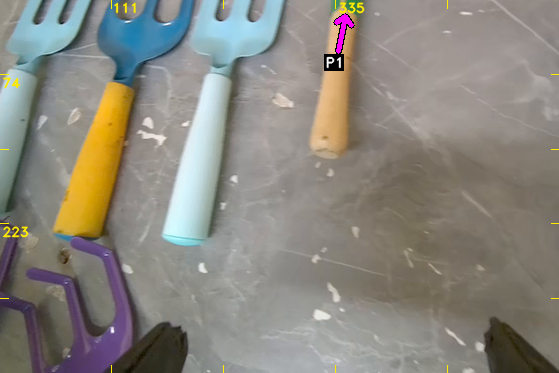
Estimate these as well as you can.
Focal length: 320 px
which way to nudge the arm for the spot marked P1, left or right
The answer is right.
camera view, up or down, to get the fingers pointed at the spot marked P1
Should be up.
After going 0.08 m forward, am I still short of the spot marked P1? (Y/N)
Y
